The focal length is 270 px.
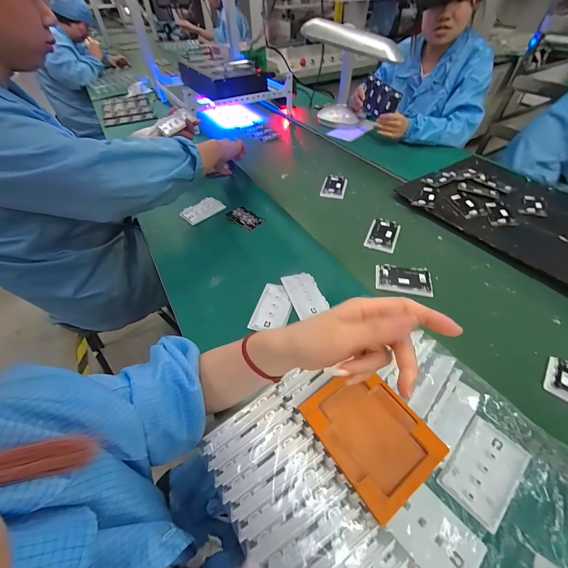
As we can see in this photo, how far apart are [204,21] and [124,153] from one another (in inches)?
63.60

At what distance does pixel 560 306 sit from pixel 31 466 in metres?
0.71

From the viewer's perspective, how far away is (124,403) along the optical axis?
0.25 metres

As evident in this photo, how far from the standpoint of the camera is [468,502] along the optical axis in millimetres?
304

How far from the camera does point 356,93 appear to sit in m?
0.93

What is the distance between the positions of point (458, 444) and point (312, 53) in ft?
6.41

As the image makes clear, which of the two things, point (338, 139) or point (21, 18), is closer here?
point (21, 18)

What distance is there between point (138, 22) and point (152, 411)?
7.489ft

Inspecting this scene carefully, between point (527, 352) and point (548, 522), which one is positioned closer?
point (548, 522)

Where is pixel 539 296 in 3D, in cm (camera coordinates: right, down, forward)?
(45.7, 2.3, 47.5)

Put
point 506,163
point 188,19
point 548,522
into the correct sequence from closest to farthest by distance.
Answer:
1. point 548,522
2. point 506,163
3. point 188,19

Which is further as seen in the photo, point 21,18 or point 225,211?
point 225,211

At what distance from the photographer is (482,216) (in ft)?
2.00

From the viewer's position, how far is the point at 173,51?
152.3cm

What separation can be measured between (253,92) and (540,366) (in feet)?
3.62

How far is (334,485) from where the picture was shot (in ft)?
0.92

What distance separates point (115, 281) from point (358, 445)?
64.1 centimetres

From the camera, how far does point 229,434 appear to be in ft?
1.03

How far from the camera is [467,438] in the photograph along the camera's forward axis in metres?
0.34

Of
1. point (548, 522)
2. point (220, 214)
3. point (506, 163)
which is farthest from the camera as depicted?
point (506, 163)

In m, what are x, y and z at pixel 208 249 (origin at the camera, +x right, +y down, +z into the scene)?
(-0.177, -0.081, 0.619)

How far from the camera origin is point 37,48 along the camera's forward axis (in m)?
0.42

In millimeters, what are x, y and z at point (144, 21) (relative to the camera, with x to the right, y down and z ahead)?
(-828, -1556, 1577)
